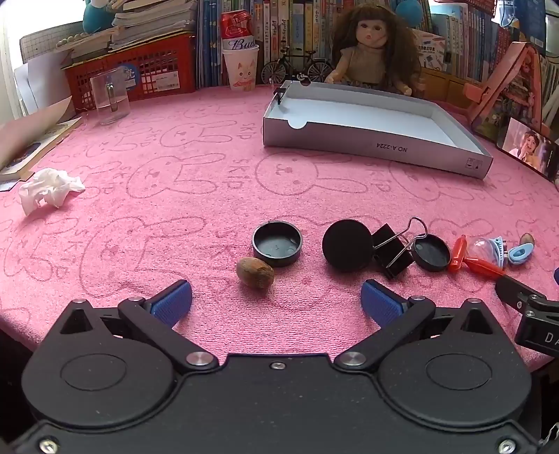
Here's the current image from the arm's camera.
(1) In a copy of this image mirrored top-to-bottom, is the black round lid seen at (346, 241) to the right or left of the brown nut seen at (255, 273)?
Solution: Right.
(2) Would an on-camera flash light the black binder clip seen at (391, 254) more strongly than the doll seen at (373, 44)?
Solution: Yes.
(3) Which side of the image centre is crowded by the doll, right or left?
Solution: Right.
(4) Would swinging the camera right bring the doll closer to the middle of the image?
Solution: Yes.
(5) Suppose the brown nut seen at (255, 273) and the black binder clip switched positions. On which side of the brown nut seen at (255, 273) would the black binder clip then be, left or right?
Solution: Left.
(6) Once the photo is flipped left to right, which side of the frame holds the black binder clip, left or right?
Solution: Left.
